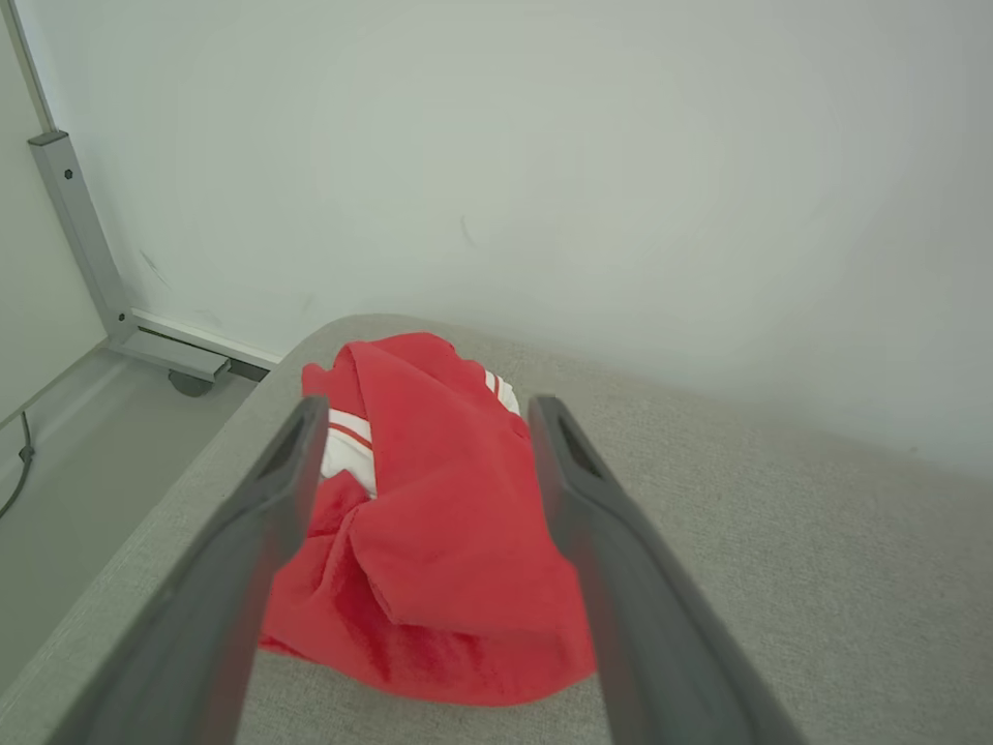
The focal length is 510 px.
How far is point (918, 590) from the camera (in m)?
0.257
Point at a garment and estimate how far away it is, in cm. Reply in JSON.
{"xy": [425, 591], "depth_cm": 19.0}
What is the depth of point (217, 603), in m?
0.062
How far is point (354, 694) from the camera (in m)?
0.212
